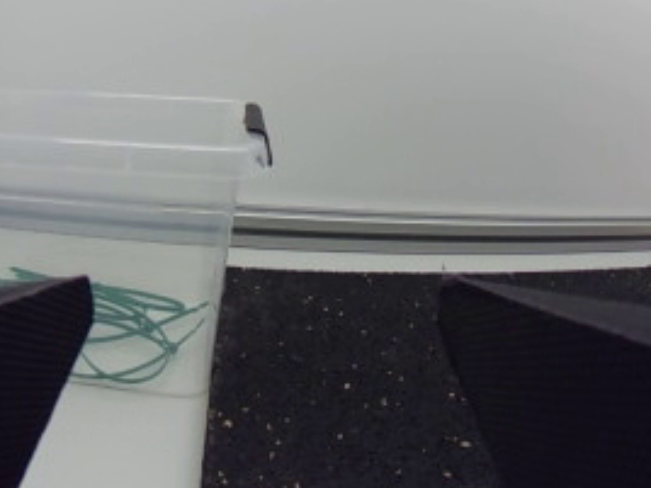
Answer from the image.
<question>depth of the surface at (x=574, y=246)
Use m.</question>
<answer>Roughly 0.676m from the viewpoint.</answer>
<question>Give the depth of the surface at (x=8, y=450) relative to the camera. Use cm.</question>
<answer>7.3cm from the camera.</answer>
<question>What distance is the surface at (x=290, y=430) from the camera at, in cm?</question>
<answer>It's 32.1cm away.</answer>
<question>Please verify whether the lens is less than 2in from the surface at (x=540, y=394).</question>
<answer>no</answer>
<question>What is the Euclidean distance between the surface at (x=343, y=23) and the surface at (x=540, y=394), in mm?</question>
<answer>The distance is about 566mm.</answer>
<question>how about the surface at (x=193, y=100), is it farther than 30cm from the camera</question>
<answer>yes</answer>
